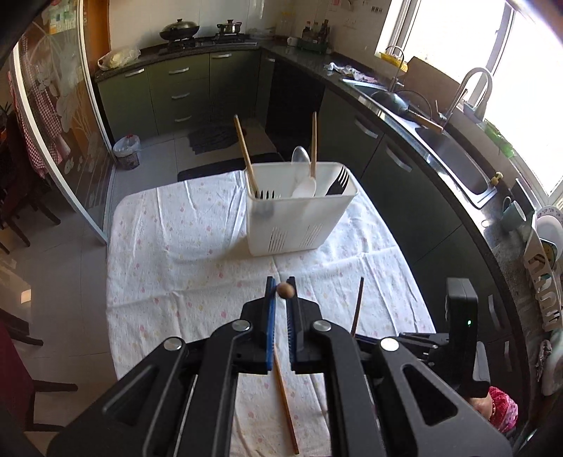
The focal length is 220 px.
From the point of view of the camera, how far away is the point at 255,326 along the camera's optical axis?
0.080 metres

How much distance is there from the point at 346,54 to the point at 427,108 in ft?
2.910

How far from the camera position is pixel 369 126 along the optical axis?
27.54 inches

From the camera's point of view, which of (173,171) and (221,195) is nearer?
(221,195)

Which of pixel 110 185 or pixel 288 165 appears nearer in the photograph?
pixel 288 165

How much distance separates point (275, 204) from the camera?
252mm

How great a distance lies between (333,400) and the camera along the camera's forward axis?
48 millimetres

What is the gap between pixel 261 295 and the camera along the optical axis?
1.122 ft

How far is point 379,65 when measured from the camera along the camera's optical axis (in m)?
1.005

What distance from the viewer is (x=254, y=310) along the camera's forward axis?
3.59 inches

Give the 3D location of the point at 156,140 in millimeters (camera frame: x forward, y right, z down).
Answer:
(1560, -1083, -792)

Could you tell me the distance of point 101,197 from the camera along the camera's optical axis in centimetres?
108.8

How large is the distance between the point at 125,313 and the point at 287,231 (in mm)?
312

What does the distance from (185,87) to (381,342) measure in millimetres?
1838

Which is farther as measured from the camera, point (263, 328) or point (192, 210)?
point (192, 210)

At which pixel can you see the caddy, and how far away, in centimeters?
(299, 225), 31.0 centimeters

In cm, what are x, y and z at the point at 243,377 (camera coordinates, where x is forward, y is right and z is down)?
(26.6, -5.4, 21.8)

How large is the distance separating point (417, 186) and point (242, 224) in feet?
1.855
